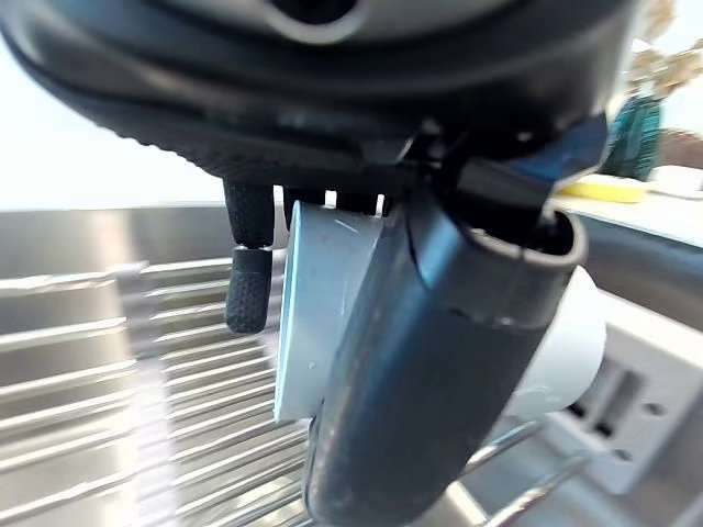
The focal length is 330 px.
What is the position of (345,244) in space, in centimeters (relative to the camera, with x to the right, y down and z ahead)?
(-0.6, -0.9, 9.8)

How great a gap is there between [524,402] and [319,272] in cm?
9.2

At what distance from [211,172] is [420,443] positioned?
73 mm

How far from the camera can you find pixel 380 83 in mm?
44

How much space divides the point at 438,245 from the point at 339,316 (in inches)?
1.85

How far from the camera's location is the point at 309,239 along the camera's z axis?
0.097 meters

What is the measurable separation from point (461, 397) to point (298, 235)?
0.205 feet

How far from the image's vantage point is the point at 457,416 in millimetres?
65

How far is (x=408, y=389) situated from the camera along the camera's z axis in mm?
62

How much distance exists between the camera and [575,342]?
119mm

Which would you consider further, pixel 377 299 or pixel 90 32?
pixel 377 299

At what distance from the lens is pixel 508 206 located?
0.057m

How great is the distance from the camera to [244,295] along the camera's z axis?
14.0 cm

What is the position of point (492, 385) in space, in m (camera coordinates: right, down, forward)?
(0.024, 0.020, 0.062)

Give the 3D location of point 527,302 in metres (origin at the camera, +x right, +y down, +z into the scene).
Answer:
(0.026, 0.004, 0.054)

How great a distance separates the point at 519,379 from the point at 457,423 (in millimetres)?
15

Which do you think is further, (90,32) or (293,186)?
(293,186)

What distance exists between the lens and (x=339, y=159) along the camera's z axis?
57mm

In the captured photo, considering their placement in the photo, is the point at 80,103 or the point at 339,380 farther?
the point at 339,380

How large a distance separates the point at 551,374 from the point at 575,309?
2.5cm

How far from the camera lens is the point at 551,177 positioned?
0.180 ft
